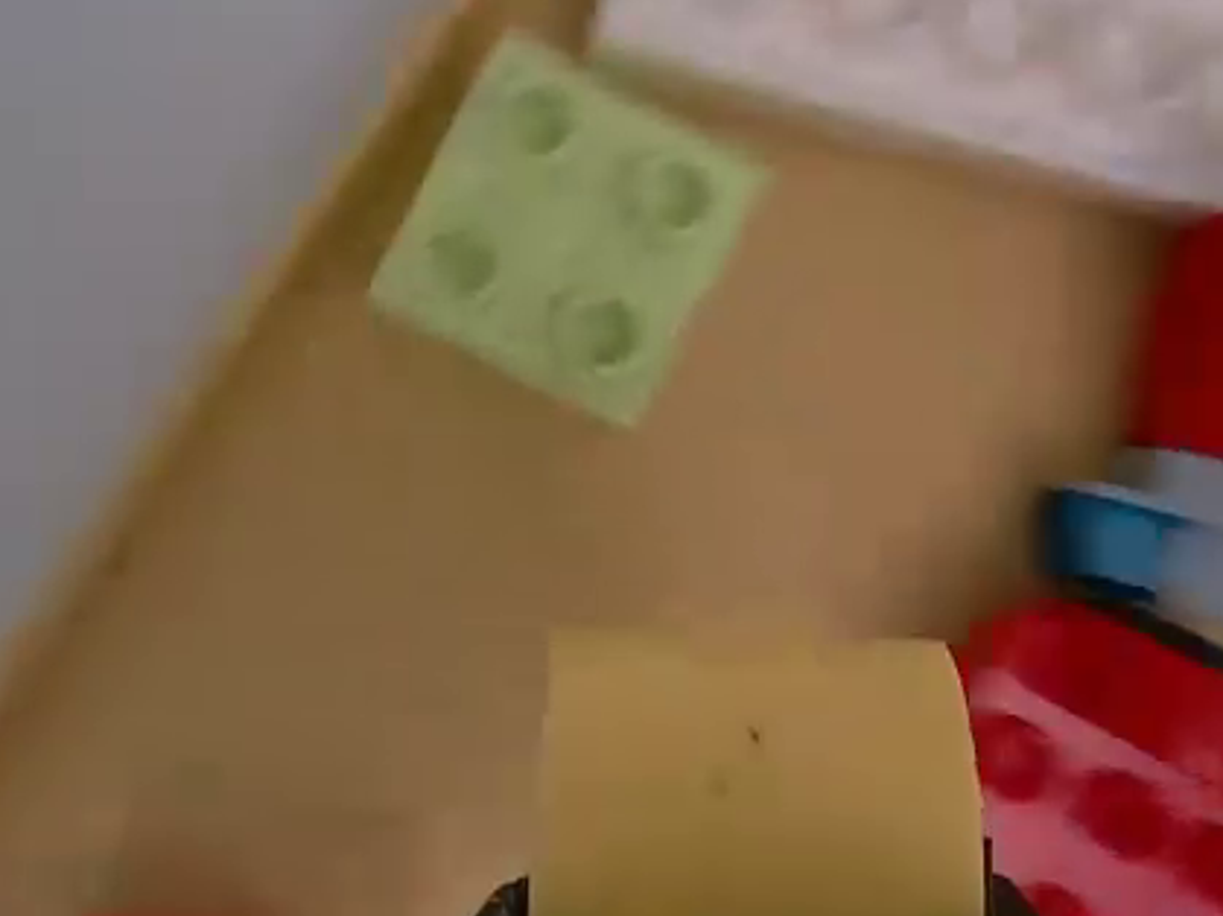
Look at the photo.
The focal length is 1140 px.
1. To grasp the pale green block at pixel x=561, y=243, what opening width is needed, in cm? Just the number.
3.0
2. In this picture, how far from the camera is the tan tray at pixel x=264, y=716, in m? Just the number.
0.138
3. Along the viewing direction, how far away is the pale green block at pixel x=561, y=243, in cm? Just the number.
11.9
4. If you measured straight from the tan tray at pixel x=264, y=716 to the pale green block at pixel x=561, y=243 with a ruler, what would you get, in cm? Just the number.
6.8
